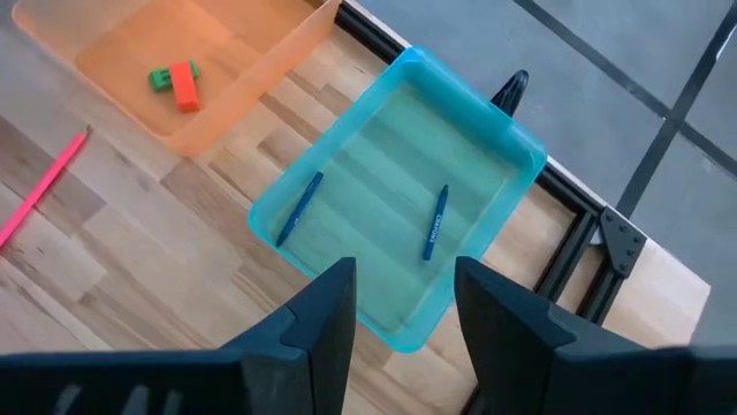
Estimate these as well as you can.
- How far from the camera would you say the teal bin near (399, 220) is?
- roughly 40.8 cm
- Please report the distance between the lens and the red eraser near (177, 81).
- roughly 38.4 cm
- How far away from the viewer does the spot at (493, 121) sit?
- roughly 40.5 cm
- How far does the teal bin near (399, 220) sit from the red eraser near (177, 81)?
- roughly 27.4 cm
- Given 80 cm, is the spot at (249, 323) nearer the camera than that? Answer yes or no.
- yes
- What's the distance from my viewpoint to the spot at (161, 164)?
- roughly 37.5 cm
